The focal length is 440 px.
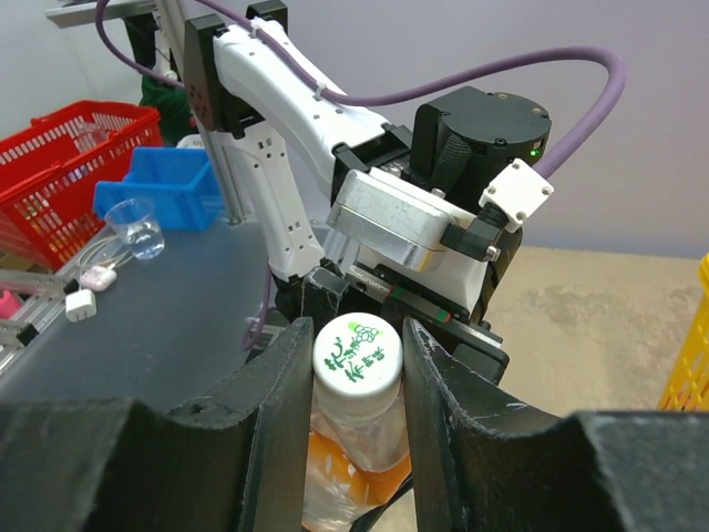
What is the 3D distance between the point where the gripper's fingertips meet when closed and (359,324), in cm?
0.8

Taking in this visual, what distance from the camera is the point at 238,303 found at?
74.1cm

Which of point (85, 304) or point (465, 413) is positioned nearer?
point (465, 413)

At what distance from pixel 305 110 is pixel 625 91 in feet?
1.735

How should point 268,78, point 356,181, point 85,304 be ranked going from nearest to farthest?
1. point 356,181
2. point 268,78
3. point 85,304

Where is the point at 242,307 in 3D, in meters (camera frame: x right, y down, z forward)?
(-0.204, 0.058, 0.734)

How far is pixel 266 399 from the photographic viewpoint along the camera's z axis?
79mm

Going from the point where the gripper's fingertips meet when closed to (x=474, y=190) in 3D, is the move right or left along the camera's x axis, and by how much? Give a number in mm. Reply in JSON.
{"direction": "right", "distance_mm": 58}

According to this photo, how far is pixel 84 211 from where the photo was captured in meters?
1.021

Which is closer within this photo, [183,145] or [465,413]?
[465,413]

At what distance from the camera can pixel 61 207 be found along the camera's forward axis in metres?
0.971

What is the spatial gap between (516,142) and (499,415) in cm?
16.5

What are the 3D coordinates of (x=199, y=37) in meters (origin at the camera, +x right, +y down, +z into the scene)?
(-0.140, -0.202, 0.370)

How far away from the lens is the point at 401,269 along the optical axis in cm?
20.6

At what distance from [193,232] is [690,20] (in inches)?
34.71

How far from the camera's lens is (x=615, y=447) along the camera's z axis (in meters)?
0.032

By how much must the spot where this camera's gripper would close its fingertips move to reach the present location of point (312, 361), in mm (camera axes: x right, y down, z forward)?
(-14, 9, -16)

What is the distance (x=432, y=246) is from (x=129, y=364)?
2.151ft

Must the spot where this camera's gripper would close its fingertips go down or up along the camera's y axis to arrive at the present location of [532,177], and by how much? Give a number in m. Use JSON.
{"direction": "up", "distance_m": 0.051}

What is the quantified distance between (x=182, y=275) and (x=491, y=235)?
759mm

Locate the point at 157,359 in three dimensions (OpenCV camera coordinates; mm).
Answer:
(-316, 133, 666)

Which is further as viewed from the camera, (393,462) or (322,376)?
(393,462)

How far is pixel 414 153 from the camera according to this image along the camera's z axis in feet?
0.836

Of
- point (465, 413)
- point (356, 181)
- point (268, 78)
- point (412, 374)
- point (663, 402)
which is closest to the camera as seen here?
point (465, 413)

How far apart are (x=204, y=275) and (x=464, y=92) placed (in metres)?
0.675

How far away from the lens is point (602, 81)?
617 mm

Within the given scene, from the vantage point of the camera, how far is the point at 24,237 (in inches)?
36.74
